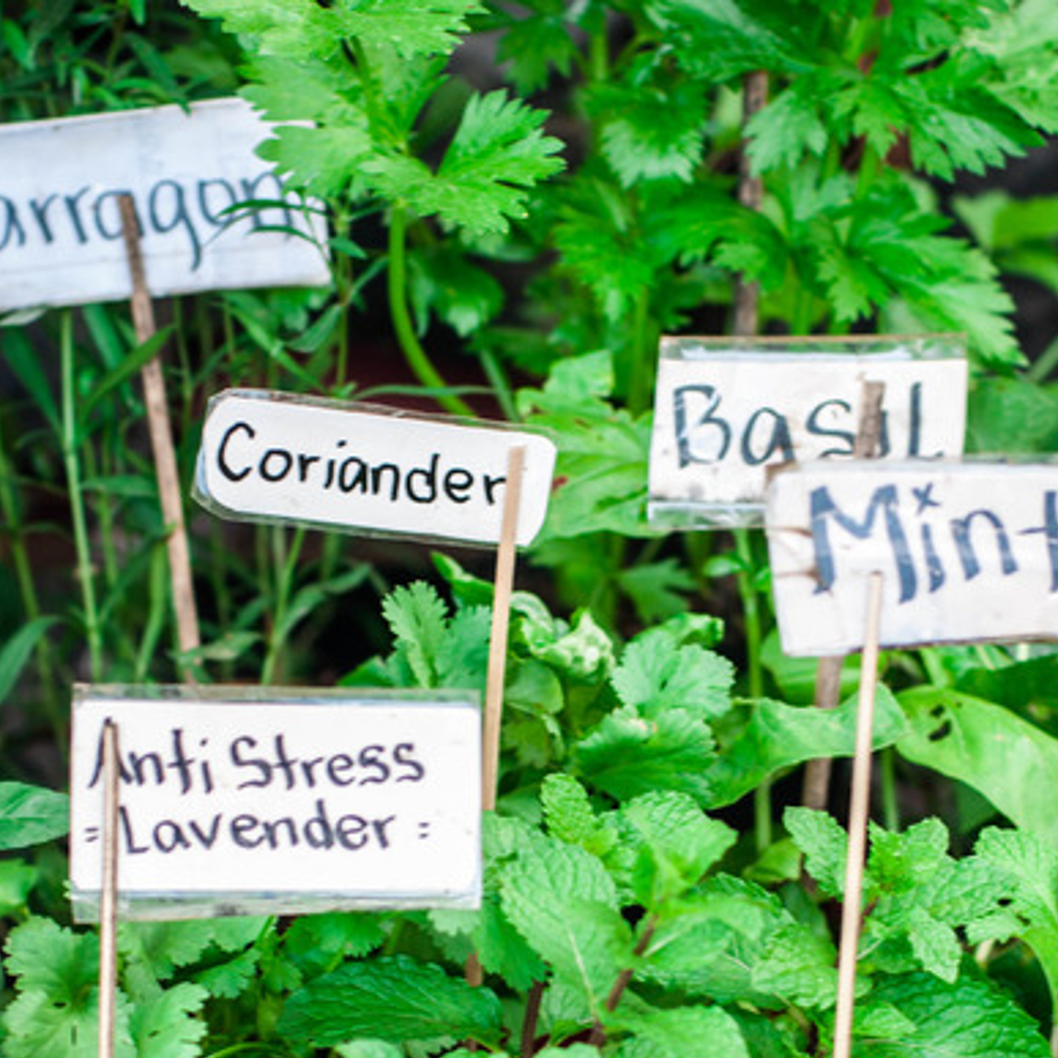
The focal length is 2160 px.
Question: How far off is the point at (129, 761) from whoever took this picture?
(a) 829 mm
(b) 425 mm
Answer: b

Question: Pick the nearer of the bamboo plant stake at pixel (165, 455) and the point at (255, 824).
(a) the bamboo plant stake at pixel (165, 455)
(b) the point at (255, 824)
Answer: b

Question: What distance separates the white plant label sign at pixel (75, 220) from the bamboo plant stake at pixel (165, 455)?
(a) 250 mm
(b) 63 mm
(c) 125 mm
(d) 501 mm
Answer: b

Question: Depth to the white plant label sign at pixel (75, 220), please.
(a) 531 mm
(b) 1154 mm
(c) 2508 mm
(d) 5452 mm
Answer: a

